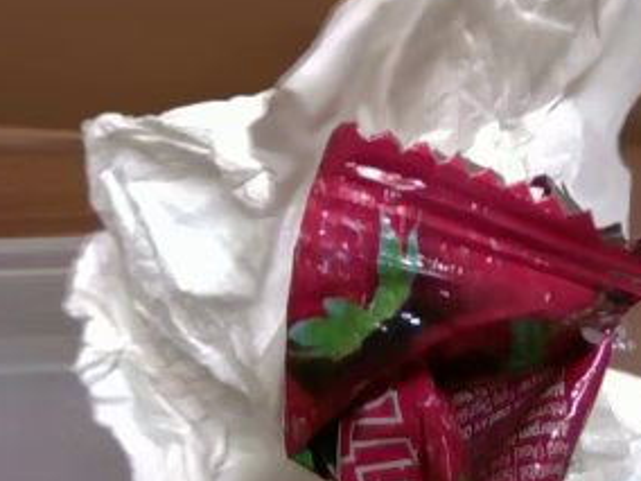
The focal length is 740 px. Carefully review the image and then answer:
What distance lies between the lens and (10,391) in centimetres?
37.4

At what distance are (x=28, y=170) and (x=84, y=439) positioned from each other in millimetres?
196

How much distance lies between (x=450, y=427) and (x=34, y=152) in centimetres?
45.9

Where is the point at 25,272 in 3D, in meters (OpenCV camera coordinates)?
(-0.111, 0.012, 0.301)

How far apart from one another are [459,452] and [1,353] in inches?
13.25

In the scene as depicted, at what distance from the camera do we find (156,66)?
408 millimetres

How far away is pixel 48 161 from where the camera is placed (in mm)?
479

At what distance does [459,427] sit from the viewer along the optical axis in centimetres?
7.6

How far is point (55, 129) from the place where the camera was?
0.49 m

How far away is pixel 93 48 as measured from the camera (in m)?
0.41

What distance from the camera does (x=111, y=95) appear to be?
0.44 metres

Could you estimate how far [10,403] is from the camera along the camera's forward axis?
371mm

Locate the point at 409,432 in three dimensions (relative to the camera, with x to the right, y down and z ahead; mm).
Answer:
(9, 19, 74)

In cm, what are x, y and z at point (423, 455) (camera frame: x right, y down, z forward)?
(1.0, 2.1, 7.3)

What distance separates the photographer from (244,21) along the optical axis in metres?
0.36
